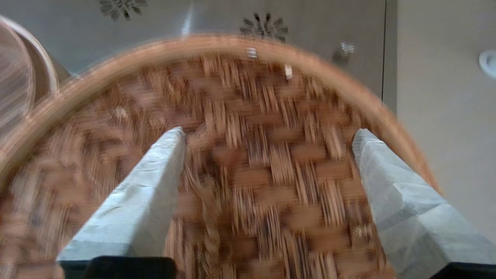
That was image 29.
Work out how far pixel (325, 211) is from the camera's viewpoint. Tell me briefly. 14.1 centimetres from the camera.
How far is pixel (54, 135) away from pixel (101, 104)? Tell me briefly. Roughly 3.7 centimetres.
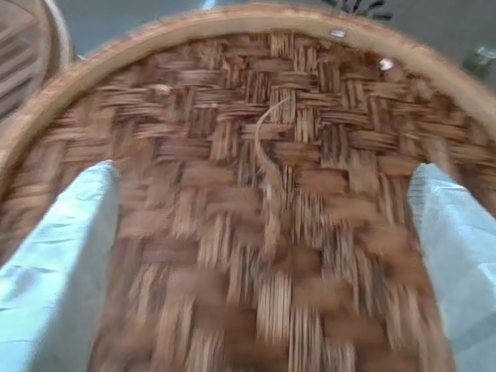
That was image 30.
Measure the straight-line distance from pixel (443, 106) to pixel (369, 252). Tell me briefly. Straight line: 9.5 centimetres.
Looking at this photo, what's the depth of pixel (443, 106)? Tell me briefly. The camera is 24.3 centimetres from pixel (443, 106).
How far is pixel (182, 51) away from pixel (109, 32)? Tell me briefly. Looks like 27.5 centimetres.
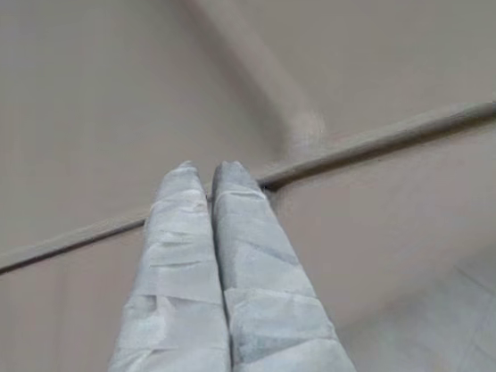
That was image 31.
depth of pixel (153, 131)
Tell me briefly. 41.8 centimetres from the camera.
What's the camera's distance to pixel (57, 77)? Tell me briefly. Somewhere near 41.9 centimetres.
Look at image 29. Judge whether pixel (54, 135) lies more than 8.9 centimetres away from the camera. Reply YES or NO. YES.
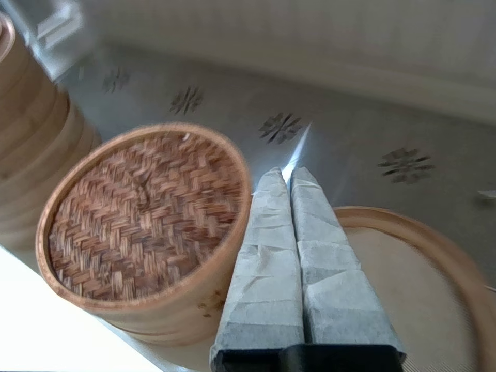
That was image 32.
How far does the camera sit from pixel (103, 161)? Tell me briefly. Pixel (103, 161) sits about 48.7 centimetres away.
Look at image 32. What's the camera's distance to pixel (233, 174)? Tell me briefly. Around 43.0 centimetres.
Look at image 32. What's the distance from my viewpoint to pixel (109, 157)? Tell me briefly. I'd estimate 48.9 centimetres.
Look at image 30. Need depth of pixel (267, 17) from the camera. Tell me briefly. Around 26.5 centimetres.
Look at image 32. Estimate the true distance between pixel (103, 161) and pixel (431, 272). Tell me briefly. About 45.9 centimetres.
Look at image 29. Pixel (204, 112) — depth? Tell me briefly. That's 16.9 centimetres.
